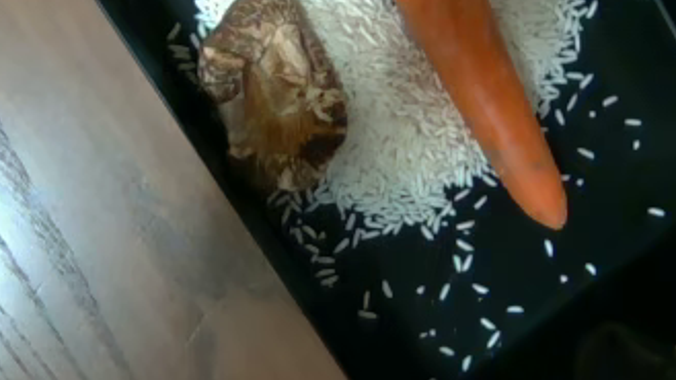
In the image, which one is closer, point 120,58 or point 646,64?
point 120,58

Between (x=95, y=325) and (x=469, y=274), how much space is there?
136mm

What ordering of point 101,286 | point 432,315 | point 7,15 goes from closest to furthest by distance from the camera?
point 7,15, point 101,286, point 432,315

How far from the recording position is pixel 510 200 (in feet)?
0.84

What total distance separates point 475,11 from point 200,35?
91mm

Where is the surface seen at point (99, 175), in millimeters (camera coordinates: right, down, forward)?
(-82, -5, 222)

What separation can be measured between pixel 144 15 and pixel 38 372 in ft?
0.42

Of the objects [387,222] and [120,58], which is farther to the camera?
[387,222]

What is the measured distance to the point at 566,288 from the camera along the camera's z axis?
0.876ft

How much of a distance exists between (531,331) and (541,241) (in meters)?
0.03

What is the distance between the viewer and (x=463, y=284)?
0.26 meters

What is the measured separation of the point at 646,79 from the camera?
0.26 meters

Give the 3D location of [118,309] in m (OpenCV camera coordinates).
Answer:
(-0.077, 0.042, 0.231)

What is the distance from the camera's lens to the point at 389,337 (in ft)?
0.83

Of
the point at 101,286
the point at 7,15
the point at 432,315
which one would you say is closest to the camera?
the point at 7,15

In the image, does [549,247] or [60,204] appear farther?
[549,247]

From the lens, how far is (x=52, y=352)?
0.23 m

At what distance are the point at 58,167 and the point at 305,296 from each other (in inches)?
3.83

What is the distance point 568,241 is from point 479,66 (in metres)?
0.08

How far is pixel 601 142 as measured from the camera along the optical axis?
26.2 centimetres

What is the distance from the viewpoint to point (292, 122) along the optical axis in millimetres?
210

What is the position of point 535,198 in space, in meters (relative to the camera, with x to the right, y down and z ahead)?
(0.067, 0.002, 0.239)

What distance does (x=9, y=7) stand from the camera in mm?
207
